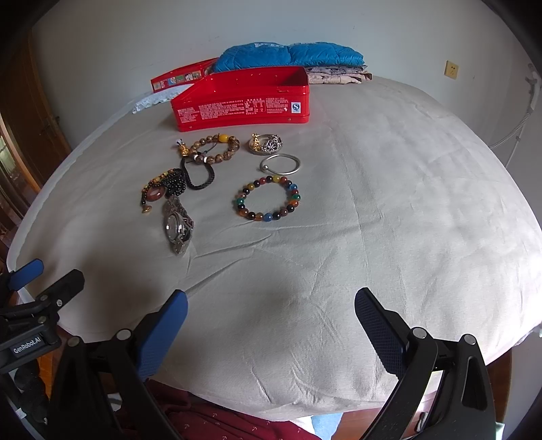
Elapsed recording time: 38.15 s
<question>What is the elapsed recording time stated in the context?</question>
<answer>The elapsed recording time is 38.15 s.</answer>
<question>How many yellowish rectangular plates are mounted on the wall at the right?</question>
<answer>There is one yellowish plate on the wall.</answer>
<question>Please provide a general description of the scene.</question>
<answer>Various pieces of jewellery are laid out on a broad surface draped with a pale grey cover. A red container with white printing and some folded fabrics are positioned towards the far side. Black gripper jaws with blue pads are visible in the foreground.</answer>
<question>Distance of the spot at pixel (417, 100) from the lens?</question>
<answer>approximately 444 millimetres</answer>
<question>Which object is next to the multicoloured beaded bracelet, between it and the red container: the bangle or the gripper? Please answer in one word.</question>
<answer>Bangle</answer>
